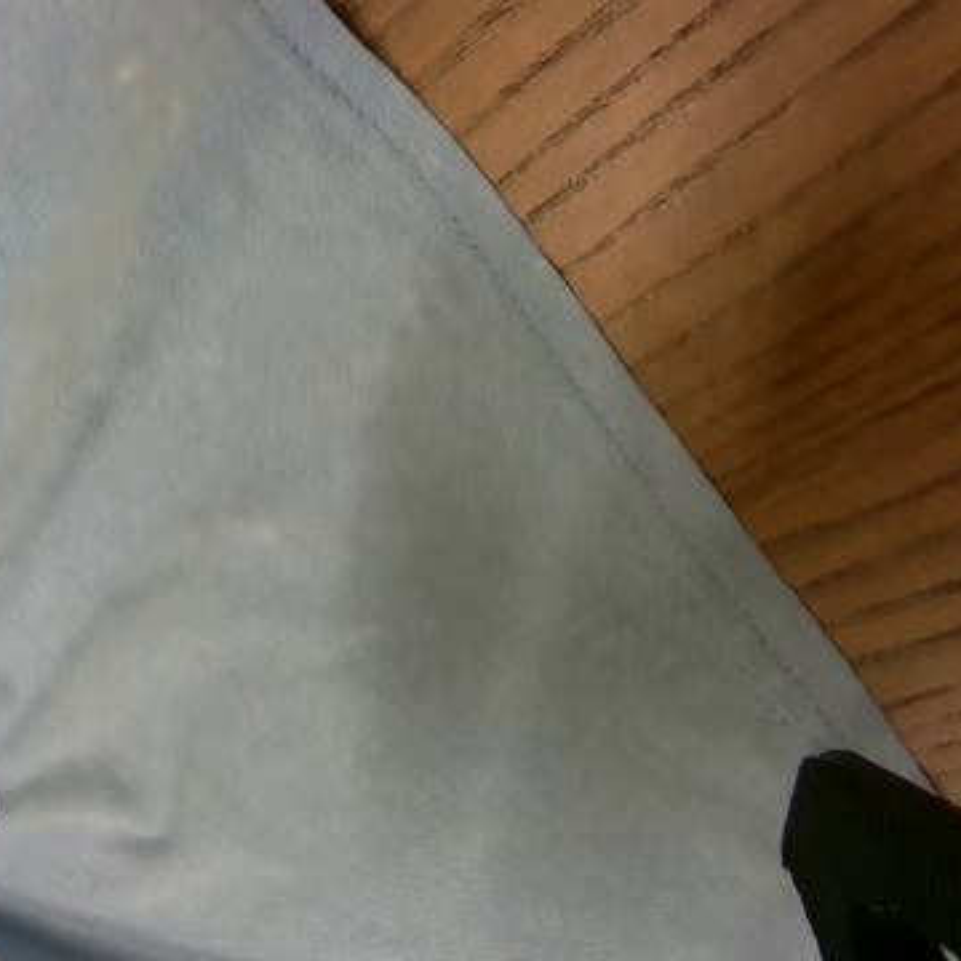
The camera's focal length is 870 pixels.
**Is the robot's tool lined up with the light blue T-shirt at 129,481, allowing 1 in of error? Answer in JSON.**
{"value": false}

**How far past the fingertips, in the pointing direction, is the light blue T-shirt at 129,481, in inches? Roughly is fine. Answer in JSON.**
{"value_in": 4}

